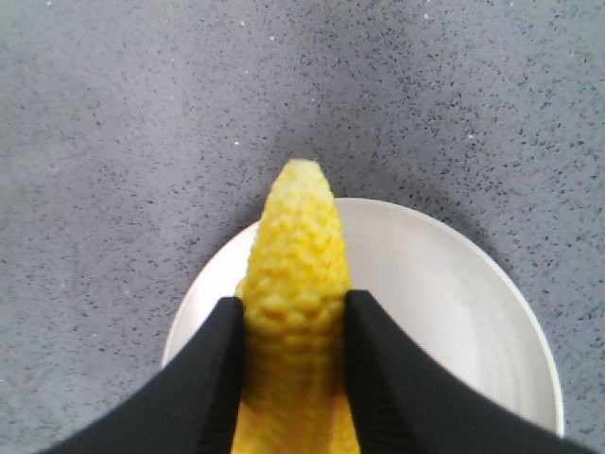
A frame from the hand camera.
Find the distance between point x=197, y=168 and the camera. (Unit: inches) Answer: 12.4
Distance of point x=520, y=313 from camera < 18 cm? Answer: no
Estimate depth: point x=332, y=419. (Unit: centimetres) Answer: 10.8
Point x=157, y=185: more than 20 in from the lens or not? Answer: no
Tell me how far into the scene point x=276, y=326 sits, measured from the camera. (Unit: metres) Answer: 0.104
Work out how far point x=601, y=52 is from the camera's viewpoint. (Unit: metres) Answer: 0.267
